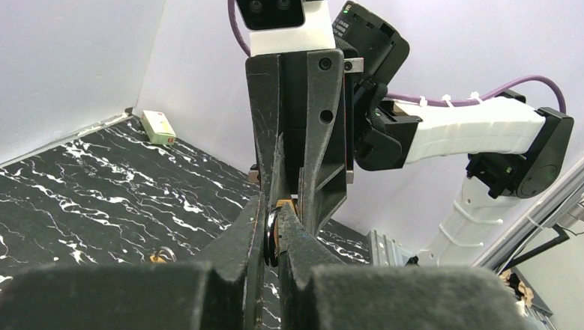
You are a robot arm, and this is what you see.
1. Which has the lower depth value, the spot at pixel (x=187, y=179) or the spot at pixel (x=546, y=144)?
The spot at pixel (x=546, y=144).
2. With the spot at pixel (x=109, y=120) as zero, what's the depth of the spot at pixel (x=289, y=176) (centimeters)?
-55.8 centimetres.
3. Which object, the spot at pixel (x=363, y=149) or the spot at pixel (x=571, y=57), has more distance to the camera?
The spot at pixel (x=571, y=57).
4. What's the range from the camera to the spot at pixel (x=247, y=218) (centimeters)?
11.6 centimetres.
